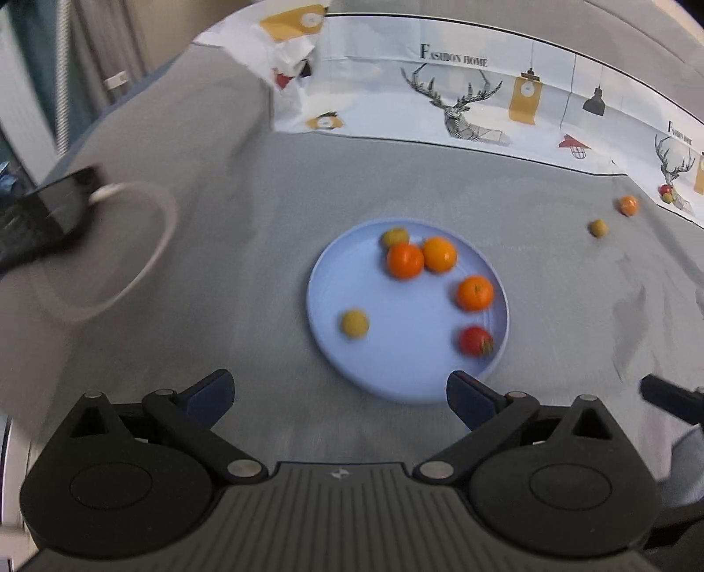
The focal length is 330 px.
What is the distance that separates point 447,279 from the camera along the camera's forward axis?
1.082ft

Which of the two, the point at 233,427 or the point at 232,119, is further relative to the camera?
the point at 232,119

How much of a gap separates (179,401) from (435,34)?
0.620 m

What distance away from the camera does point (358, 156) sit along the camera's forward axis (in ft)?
1.446

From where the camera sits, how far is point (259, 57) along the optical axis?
0.371m

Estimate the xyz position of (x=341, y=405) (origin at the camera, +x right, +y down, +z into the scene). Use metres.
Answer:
(-0.002, 0.094, 0.268)

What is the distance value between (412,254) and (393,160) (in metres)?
0.192

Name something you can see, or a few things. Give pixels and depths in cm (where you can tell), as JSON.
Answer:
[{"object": "plate", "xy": [396, 379], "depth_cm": 27.8}, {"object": "cable", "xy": [156, 256]}, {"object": "fruit", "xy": [404, 261], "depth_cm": 31.7}]

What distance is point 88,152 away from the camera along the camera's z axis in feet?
0.660

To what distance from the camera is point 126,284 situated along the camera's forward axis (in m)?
0.187

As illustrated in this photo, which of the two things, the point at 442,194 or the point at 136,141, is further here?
the point at 442,194

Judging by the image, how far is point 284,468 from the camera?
0.060 m

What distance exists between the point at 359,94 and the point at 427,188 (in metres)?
0.269

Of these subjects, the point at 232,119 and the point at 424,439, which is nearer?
the point at 424,439

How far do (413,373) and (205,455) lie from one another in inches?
9.46

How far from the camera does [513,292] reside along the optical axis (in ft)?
1.082

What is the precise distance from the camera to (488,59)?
43.4 cm

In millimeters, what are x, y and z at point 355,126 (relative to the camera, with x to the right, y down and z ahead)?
(20, -271, 481)
